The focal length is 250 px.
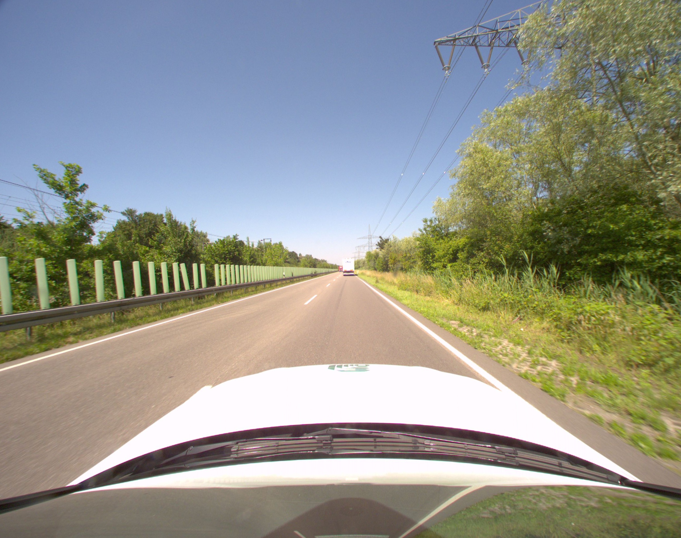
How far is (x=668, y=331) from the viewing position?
3.67m

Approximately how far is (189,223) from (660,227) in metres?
20.1

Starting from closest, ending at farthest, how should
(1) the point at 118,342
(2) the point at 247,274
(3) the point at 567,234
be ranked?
(1) the point at 118,342, (3) the point at 567,234, (2) the point at 247,274

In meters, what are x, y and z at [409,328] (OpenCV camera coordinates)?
(1.61, 1.49, 6.32)

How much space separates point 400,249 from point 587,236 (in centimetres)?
3549

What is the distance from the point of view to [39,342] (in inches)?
221

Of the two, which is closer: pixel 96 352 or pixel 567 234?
pixel 96 352

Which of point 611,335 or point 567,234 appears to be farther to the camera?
point 567,234

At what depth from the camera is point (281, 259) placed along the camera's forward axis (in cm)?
3619

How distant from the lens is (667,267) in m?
6.96

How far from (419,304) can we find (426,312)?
1930 mm

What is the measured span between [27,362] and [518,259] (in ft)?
48.8

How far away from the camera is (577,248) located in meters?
8.60

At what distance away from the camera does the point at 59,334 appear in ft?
19.6

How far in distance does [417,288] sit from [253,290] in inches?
444

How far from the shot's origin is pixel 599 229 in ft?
24.1

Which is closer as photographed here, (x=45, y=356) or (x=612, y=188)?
(x=45, y=356)

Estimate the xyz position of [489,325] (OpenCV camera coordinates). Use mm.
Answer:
(3696, 1481, 6550)

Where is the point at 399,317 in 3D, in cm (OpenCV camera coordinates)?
(167, 152, 785)

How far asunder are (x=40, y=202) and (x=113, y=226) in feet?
167

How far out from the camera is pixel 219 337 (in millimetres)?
5854

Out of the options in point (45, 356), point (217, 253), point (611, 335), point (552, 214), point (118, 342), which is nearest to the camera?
point (611, 335)

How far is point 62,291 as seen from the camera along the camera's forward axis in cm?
859
